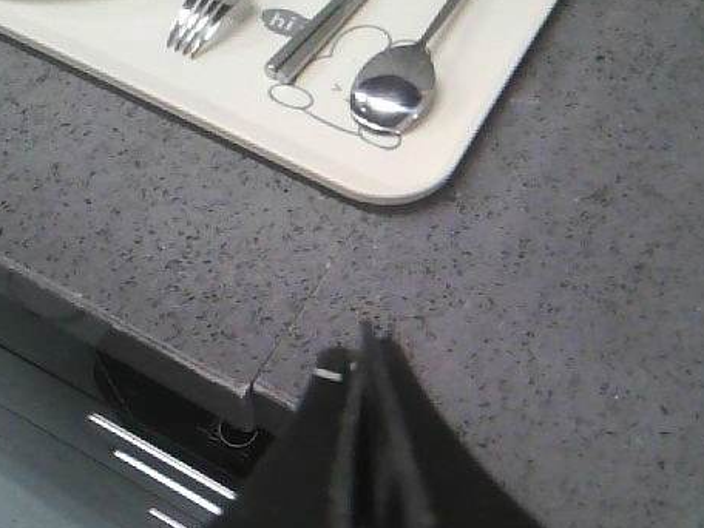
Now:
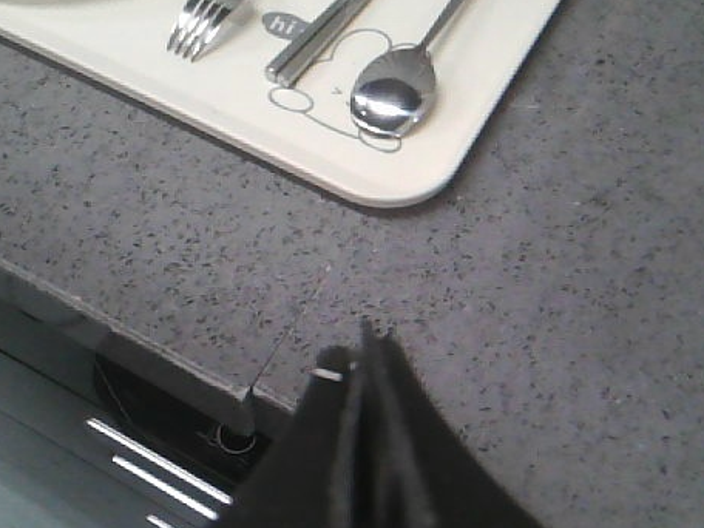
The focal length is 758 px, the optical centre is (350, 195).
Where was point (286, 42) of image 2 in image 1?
[286, 38]
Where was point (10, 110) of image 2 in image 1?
[10, 107]
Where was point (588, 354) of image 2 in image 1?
[587, 350]
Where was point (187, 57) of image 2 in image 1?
[187, 54]
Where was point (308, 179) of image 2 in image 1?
[307, 176]
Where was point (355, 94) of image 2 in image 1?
[355, 91]
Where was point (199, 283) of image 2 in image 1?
[200, 280]
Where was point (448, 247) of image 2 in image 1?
[447, 244]
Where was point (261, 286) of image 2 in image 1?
[262, 283]
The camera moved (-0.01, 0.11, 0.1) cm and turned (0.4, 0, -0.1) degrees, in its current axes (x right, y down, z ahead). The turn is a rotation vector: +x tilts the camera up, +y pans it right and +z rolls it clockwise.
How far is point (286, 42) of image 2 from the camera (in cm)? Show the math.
In image 1: (286, 38)
Lens distortion: small
Without the rotation = (286, 38) rotated by (-0.4, 0, 0.1) degrees = (286, 43)
Disparity in y = 43 - 42 = 1 px, too small to triangulate
Estimated depth ≈ 37.7 cm
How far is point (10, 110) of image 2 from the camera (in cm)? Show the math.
In image 1: (10, 107)
Lens distortion: small
Without the rotation = (10, 107) rotated by (-0.4, 0, 0.1) degrees = (10, 112)
Disparity in y = 112 - 110 = 2 px, too small to triangulate
Estimated depth ≈ 34.2 cm
